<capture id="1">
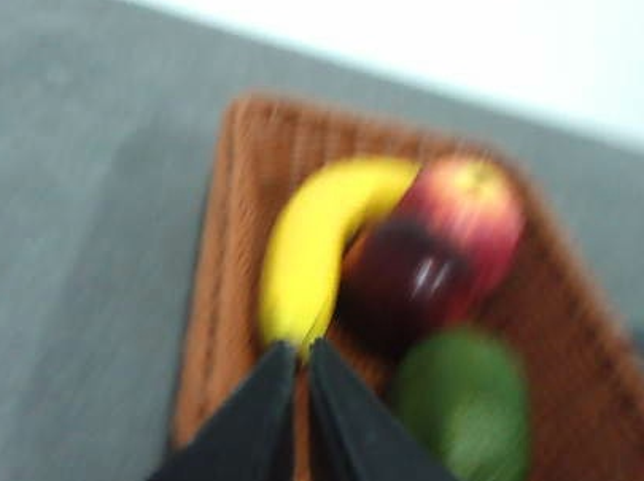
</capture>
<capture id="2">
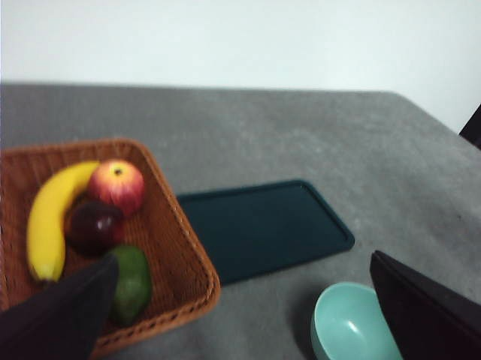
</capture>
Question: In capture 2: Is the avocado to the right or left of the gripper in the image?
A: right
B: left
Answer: B

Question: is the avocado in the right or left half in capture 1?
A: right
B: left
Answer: A

